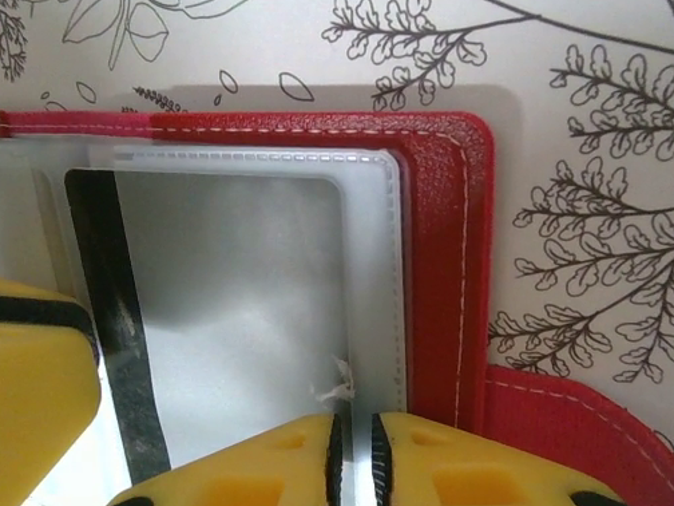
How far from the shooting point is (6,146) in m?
0.108

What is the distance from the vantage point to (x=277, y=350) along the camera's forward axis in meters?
0.097

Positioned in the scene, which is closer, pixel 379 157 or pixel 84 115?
pixel 379 157

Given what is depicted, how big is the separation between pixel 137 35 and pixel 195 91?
0.016 meters

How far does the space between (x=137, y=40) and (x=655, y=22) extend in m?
0.084

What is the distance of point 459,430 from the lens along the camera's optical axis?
81 mm

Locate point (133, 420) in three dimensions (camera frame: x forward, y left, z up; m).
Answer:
(0.119, 0.046, -0.037)

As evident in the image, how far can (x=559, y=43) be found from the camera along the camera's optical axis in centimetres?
6.7

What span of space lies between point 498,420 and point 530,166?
0.042m

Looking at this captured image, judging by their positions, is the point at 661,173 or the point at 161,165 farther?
the point at 161,165

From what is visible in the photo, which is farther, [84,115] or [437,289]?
[84,115]

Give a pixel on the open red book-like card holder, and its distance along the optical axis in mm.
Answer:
(445, 252), 79 mm

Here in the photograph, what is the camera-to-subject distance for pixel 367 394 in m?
0.092

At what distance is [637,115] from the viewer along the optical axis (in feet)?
0.217

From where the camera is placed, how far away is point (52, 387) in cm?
8.1

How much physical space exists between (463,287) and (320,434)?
3.1 centimetres

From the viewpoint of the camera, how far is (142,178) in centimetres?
9.6

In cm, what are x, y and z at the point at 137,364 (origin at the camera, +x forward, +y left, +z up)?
(11.2, 4.2, -2.4)
